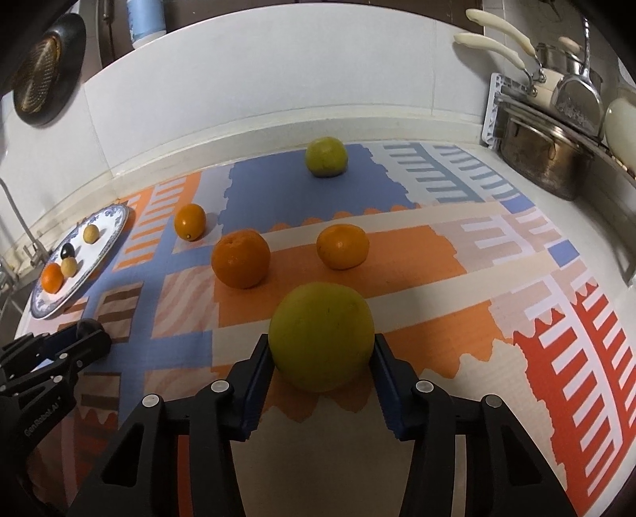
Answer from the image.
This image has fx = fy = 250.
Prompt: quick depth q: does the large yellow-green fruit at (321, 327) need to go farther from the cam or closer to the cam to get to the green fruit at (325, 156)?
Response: farther

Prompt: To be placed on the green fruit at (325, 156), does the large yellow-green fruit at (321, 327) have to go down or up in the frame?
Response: up

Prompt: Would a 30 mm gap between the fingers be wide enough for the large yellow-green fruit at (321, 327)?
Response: nope

